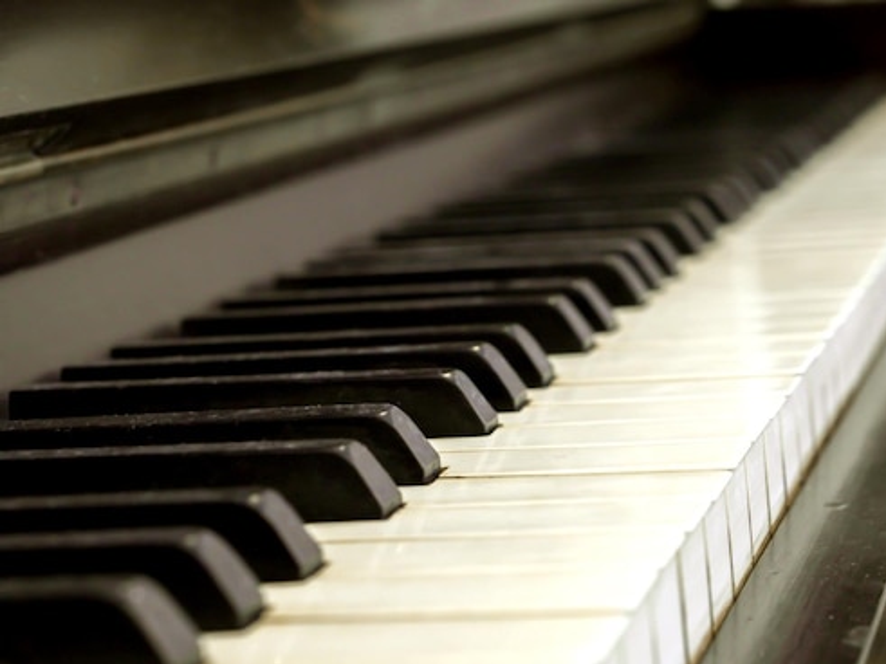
> How far from the camera would you say the black key at x=394, y=387 is?
About 45.8 cm.
